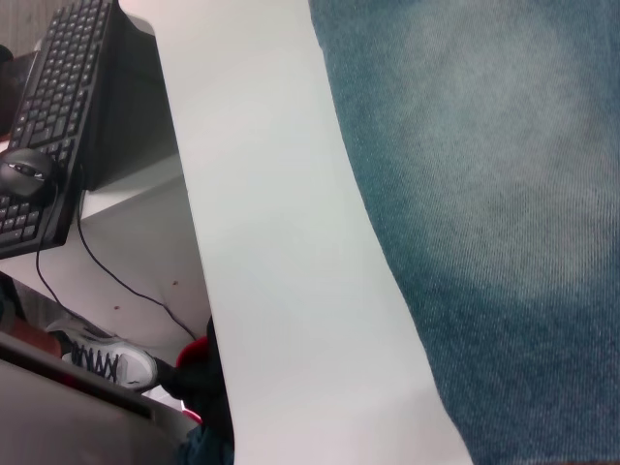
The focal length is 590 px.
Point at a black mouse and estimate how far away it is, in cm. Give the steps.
Pixel: (26, 170)
Endpoints: (27, 148), (27, 198)
Span in the image = 198 − 148 = 50 px
Physical span ≈ 5.5 cm
Depth = focal length × physical span ÷ span in the image = 590 × 5.5 ÷ 50 = 64.9 cm
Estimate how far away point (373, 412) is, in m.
0.218
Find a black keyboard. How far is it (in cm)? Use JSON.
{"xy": [54, 120], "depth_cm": 68.8}
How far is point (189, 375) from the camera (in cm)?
94.9
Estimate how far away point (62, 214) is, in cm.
65.9
